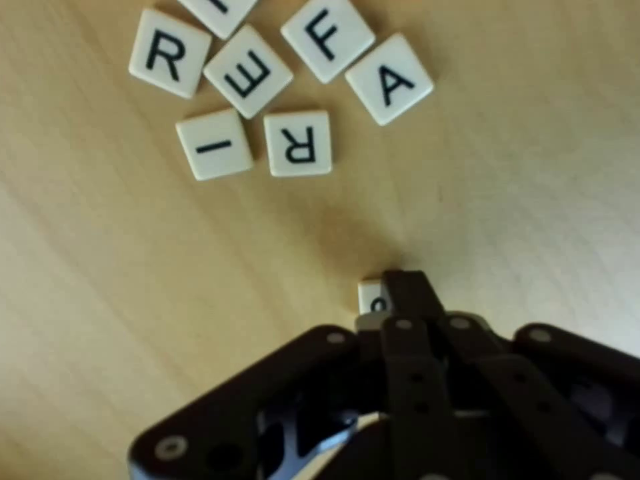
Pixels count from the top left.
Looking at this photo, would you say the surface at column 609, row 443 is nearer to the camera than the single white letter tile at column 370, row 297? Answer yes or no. yes
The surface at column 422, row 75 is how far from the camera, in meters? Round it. 0.14 meters
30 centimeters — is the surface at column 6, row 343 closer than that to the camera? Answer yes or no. yes
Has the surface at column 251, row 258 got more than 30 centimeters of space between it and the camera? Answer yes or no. no
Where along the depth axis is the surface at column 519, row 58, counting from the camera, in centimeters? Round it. 14 centimeters
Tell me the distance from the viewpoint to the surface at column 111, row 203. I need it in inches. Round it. 6 inches
